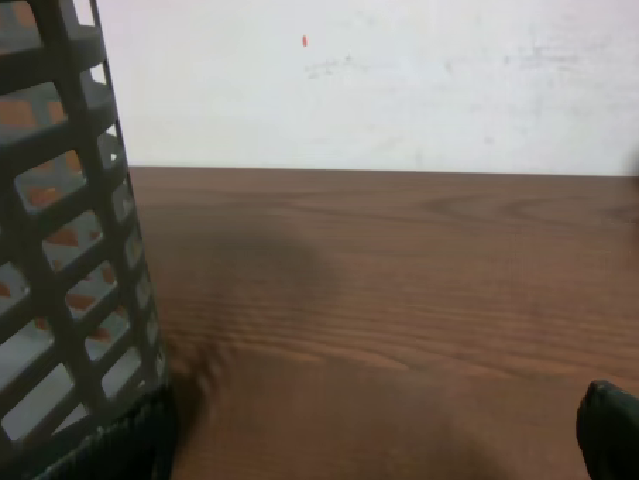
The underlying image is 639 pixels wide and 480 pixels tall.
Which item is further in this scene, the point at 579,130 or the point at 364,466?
the point at 579,130

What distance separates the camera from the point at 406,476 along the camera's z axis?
0.251 m

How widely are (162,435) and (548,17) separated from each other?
1.824 ft

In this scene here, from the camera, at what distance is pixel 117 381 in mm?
211

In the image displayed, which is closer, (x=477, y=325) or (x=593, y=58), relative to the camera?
(x=477, y=325)

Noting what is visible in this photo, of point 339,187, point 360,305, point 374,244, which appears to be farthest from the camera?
point 339,187

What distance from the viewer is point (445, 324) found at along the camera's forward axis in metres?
0.352

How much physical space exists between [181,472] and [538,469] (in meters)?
0.204

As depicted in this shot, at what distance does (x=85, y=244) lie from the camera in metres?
0.182

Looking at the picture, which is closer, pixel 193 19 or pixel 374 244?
pixel 374 244

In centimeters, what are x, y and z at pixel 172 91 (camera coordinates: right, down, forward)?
(-19.7, -20.2, 65.0)

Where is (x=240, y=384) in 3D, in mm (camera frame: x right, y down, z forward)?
(-54, 101, 325)

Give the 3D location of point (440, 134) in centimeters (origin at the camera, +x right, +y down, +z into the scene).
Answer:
(15.7, -13.6, 57.9)

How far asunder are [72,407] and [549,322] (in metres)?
0.311

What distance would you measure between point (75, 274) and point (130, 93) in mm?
560

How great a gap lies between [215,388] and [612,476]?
11.23 inches

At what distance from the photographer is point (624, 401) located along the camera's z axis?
74mm

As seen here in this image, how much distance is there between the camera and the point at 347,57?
0.563 metres

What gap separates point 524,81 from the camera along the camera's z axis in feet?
1.705

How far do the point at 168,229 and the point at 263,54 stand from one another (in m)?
0.248

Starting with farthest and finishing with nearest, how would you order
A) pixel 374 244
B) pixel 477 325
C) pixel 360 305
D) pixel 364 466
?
pixel 374 244, pixel 360 305, pixel 477 325, pixel 364 466

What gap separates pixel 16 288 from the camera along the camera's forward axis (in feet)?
0.528

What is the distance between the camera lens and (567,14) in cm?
47.3
